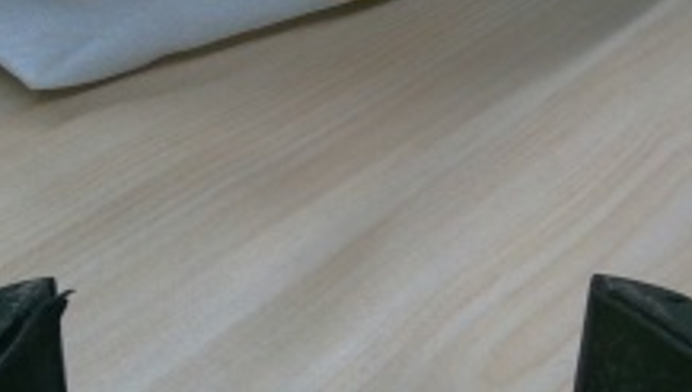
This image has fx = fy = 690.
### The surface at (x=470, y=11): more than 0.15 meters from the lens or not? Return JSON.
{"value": true}

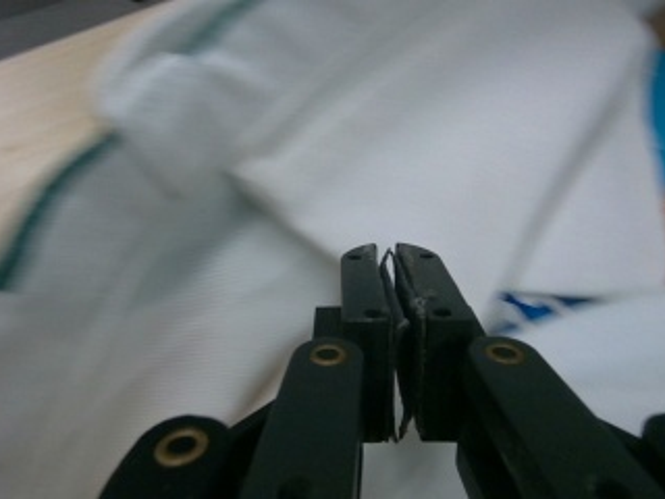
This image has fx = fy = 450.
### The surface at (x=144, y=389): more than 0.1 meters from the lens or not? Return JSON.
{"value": true}

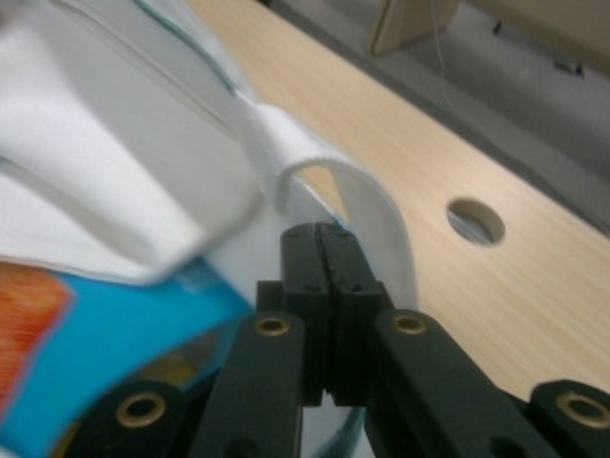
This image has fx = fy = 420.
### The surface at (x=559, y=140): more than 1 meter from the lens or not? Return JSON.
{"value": true}

